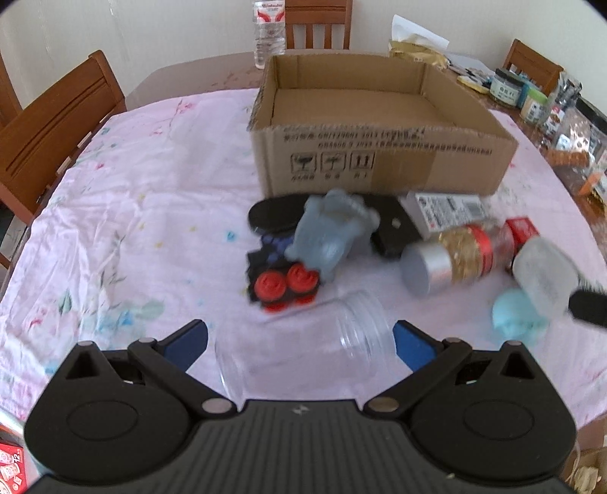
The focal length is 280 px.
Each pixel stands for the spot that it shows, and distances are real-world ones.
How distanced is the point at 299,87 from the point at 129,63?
1.283 metres

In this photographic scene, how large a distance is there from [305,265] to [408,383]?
4.59 inches

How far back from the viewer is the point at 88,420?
42mm

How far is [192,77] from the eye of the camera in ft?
1.601

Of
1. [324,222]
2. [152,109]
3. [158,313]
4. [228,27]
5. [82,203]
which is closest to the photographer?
[324,222]

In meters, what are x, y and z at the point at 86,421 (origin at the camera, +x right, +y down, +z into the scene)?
(-0.049, 0.038, 0.042)

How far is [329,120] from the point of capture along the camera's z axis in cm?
32.3

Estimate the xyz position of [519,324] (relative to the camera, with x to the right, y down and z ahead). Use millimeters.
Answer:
(166, 52, 162)

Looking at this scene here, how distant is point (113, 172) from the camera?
296 mm

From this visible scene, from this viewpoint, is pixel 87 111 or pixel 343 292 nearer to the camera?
pixel 343 292

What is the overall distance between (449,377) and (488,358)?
21 mm

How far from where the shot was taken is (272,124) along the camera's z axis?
1.036 ft

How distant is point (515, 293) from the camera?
0.176 m

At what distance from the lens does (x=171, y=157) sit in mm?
301

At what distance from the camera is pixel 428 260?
172mm

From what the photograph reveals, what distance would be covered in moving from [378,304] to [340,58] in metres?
0.360

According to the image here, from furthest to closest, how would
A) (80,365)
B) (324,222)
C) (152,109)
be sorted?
1. (152,109)
2. (324,222)
3. (80,365)

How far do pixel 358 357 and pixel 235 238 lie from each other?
0.138 m

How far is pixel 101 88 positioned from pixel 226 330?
24.47 inches

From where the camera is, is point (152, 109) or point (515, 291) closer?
point (515, 291)

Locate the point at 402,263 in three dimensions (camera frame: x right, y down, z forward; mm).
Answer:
(76, 6, 200)

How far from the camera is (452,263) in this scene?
0.172 meters

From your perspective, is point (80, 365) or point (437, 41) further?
point (437, 41)
